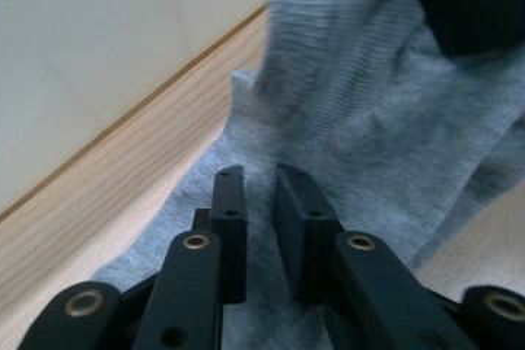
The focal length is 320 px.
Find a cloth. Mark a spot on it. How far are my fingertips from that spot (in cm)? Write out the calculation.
Where the fingertips would meet: at (256, 196), depth ≈ 11.4 cm
Cloth: at (403, 121), depth ≈ 10.2 cm
Forward = object depth − fingertip depth = 10.2 − 11.4 = -1.2 cm
Right of the fingertips ≈ 4.7 cm
Down from the fingertips ≈ -2.5 cm
Total distance = √(forward² + right² + down²) = √((-1.2)² + 4.7² + (-2.5)²) = 5.5 cm
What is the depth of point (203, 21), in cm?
15.2
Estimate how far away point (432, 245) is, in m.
0.09
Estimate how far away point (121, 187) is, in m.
0.14
